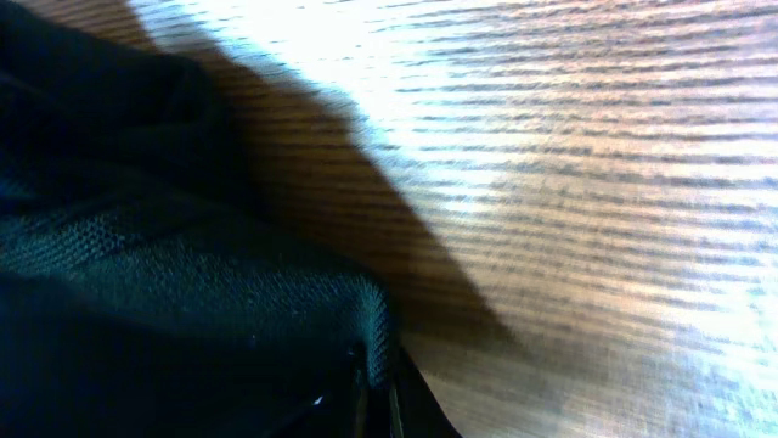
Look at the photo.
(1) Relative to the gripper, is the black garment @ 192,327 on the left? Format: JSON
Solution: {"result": true}
